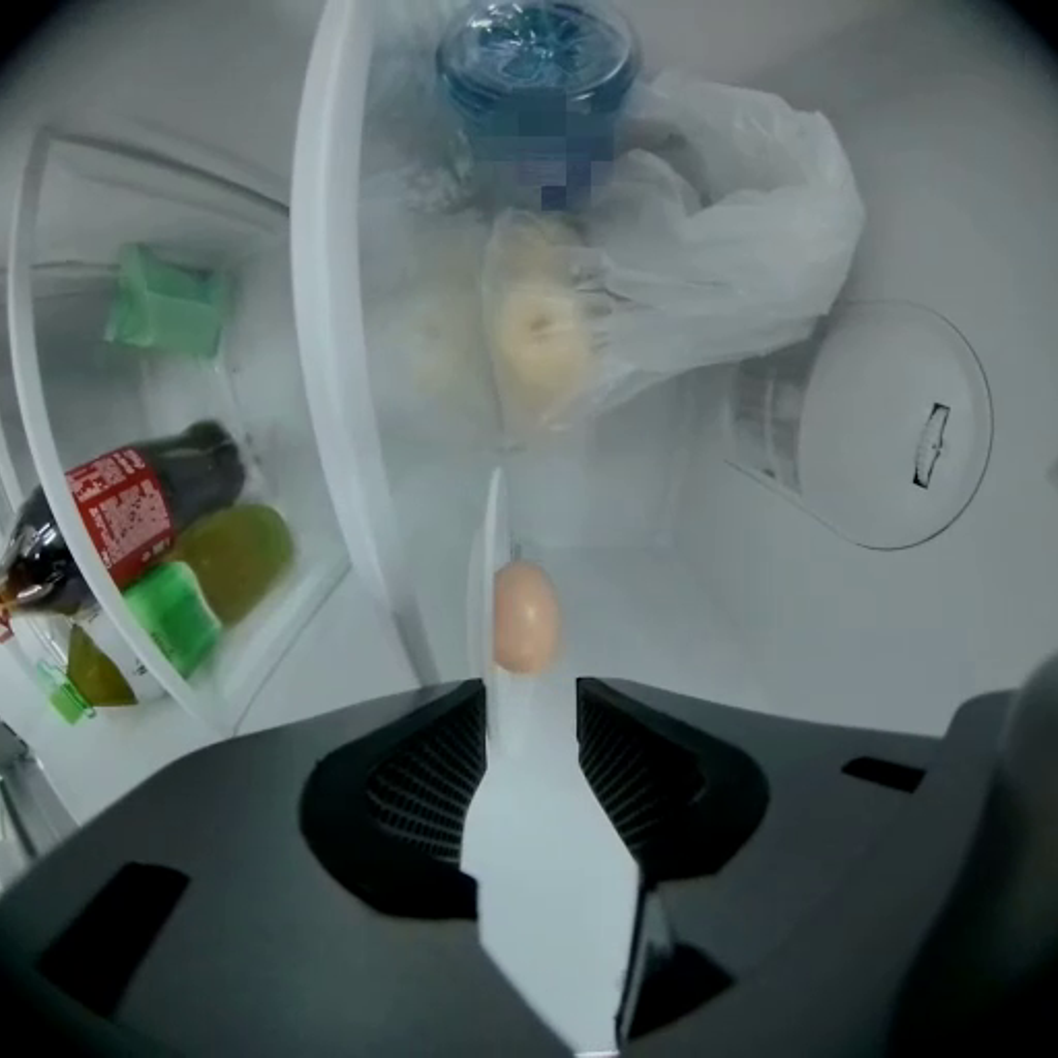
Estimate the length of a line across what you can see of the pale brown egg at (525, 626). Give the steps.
Physical span ≈ 5.1 cm
Edge pixels: (525, 563), (525, 674)
Span in the image = 674 - 563 = 111 px
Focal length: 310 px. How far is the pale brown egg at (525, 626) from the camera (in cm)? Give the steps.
Distance = focal length · physical span / span in the image = 310 · 5.1 / 111 = 14.2 cm
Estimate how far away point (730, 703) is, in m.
0.190
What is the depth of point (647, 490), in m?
0.351
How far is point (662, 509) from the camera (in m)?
0.361
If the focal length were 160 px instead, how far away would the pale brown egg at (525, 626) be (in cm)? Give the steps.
Distance = focal length · physical span / span in the image = 160 · 5.1 / 111 = 7.4 cm
